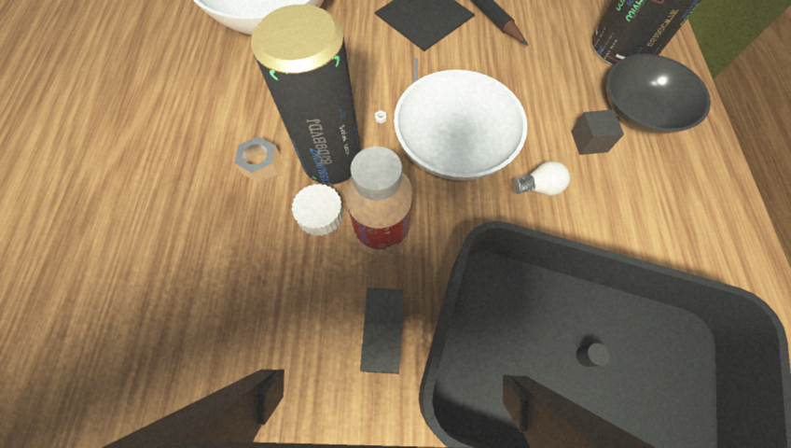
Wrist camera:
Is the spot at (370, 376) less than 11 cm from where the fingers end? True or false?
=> false
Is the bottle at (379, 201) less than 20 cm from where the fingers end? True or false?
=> true
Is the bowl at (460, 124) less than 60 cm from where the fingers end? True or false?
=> true
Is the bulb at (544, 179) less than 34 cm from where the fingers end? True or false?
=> true
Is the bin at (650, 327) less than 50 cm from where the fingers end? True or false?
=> true
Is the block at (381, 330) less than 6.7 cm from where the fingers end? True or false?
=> false
